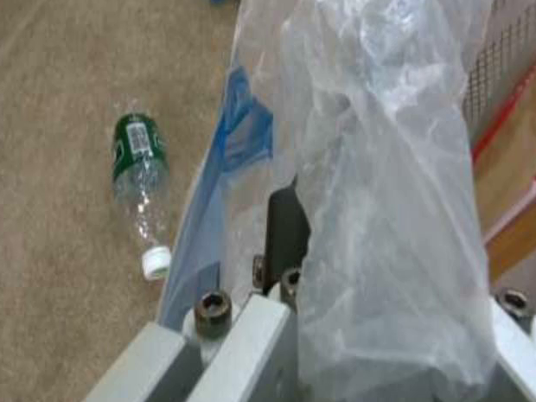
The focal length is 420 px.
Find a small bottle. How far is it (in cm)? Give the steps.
Position in the image: (138, 175)
Opposite edges: (115, 197), (167, 196)
Apparent span = √((167 − 115)² + (197 − 196)²) = 52 px
Real span ≈ 5.4 cm
Depth = focal length × real span ÷ apparent span = 420 × 5.4 ÷ 52 = 43.6 cm
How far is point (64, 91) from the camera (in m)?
0.562
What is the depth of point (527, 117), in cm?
12.7
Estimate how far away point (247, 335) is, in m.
0.084
